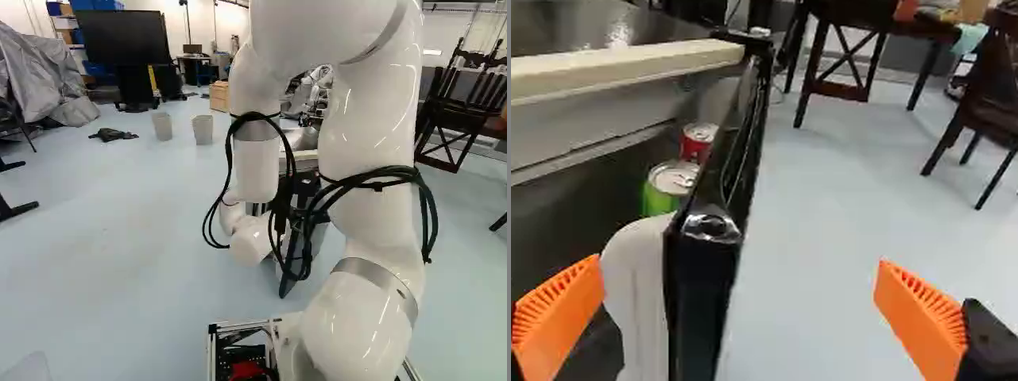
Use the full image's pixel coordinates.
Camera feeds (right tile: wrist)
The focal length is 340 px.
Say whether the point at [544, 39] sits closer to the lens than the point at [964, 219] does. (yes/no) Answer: yes
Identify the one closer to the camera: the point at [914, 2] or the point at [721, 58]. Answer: point at [721, 58]
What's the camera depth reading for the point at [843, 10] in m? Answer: 1.96
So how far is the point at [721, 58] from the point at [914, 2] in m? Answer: 2.24
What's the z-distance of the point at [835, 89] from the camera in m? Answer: 2.17
